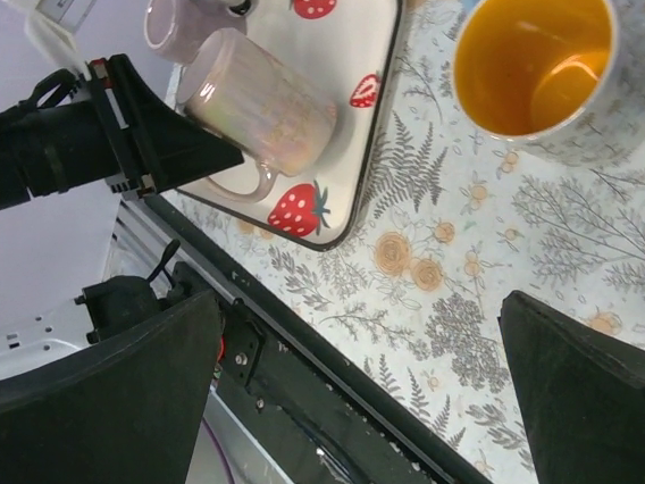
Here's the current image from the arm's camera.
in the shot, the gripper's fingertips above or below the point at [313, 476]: above
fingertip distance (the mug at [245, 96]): 29 cm
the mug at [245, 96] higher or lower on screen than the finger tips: higher
